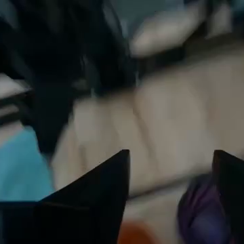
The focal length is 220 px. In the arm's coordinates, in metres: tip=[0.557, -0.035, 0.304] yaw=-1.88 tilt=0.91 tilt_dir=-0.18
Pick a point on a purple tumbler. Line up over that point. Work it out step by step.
Purple tumbler: at (202, 199)
Spot straight below the gripper: (186, 206)
Offset right in the picture ≈ 0.015 m
Offset up in the picture ≈ 0.005 m
Picture right, in the arm's axes = (cos(yaw), sin(yaw)) = (cos(-1.88), sin(-1.88)) = (-0.304, -0.953)
Picture up, in the arm's axes = (-sin(yaw), cos(yaw)) = (0.953, -0.304)
Move = offset right · picture right + offset up · picture up = 0.015 · (-0.304, -0.953) + 0.005 · (0.953, -0.304) = (0.000, -0.016) m
Target = tip + move = (0.557, -0.035) + (0.000, -0.016) = (0.557, -0.051) m
Length of the move = √(0.000² + (-0.016)²) = 0.016 m
Lined up before the move (within 0.02 m)? 0.016 < 0.02, so yes
